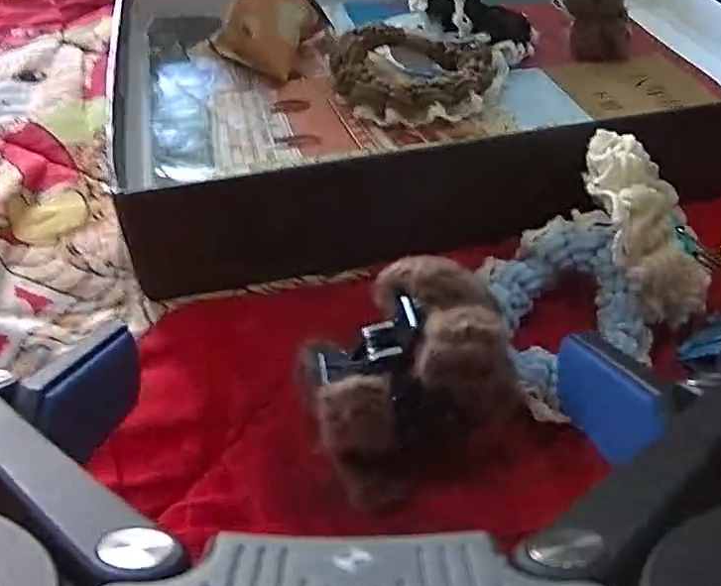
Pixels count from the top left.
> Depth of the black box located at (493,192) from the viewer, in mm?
227 mm
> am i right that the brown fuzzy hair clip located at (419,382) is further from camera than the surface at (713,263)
no
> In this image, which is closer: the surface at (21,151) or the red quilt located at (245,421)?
the red quilt located at (245,421)
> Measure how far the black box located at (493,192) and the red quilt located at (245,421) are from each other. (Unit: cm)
10.4 cm
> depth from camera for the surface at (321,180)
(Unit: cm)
20.7 cm
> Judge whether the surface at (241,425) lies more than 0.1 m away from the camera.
yes
